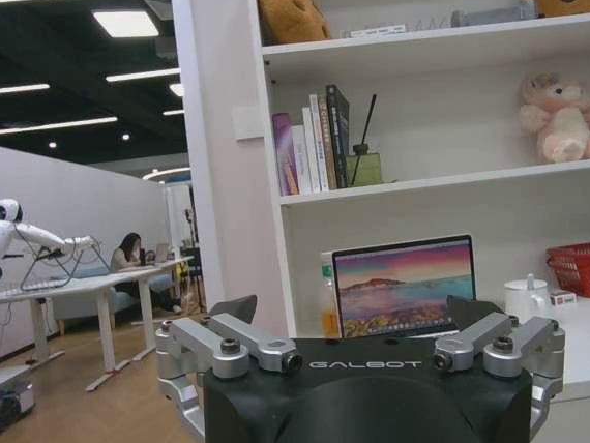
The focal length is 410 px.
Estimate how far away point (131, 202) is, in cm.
621.5
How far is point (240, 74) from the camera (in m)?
1.17
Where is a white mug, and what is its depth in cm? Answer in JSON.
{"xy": [527, 296], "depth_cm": 82.0}
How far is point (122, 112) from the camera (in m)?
6.27
